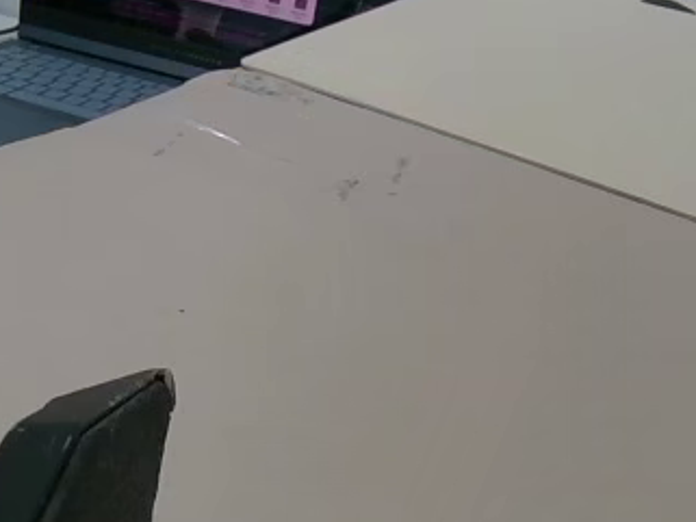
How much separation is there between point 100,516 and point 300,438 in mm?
88

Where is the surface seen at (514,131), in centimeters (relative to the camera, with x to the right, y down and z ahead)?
(6.5, -4.9, 33.6)

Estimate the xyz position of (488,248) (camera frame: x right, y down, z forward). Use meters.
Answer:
(0.040, -0.003, 0.247)

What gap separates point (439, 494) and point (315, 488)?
2.3cm

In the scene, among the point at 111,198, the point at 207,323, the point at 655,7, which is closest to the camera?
the point at 207,323

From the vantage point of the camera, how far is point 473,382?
18.7 cm

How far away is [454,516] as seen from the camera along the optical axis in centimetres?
15.0

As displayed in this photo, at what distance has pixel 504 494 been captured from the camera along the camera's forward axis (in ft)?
0.515

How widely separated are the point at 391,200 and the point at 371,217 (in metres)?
0.015

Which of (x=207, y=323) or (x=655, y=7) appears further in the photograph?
(x=655, y=7)

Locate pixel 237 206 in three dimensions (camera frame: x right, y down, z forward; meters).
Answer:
(-0.031, -0.015, 0.246)

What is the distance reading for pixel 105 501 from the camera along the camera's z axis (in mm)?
78

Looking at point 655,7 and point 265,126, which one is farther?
point 655,7

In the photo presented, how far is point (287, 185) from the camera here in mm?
263

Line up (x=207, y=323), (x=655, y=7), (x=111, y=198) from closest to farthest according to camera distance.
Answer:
(x=207, y=323) < (x=111, y=198) < (x=655, y=7)

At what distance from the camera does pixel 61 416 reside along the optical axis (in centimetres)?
7.8

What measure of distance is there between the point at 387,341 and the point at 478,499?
5.0 cm

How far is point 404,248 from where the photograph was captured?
23.9cm

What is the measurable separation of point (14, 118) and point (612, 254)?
20.37 inches

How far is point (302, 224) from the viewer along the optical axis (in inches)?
9.55

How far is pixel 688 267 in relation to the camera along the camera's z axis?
0.839 feet

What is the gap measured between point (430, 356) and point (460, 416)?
21mm
